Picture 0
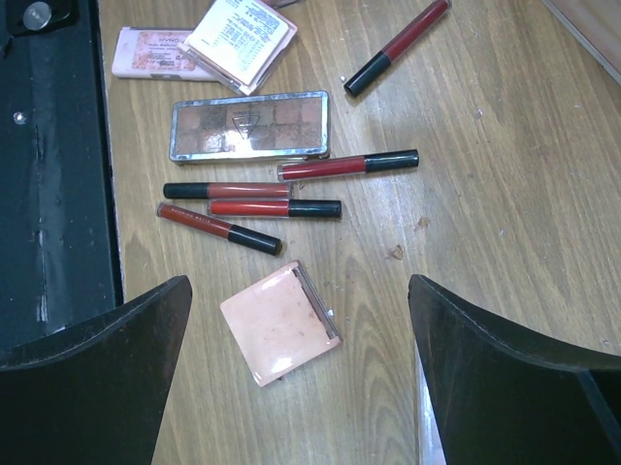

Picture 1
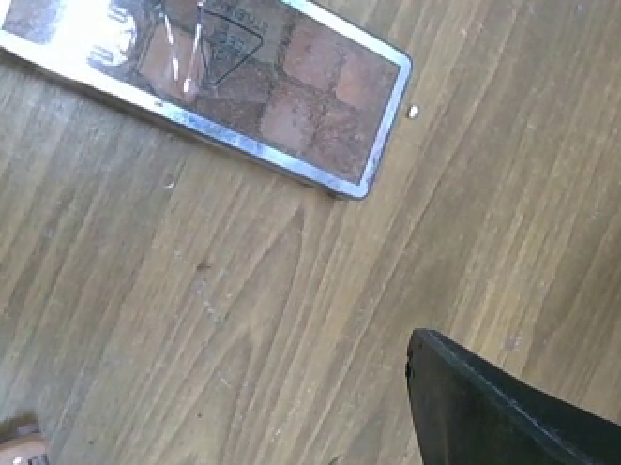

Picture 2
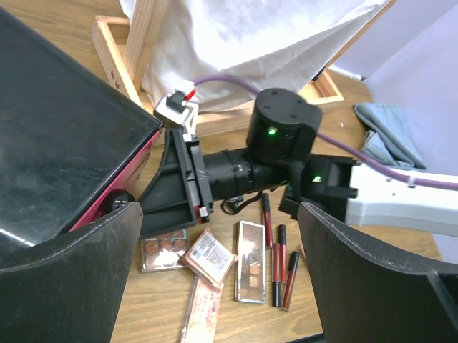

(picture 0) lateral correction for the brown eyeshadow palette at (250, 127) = left
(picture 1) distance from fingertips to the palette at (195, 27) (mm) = 106
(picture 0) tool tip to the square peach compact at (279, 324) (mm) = 129
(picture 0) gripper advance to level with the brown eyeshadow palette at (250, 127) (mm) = 178
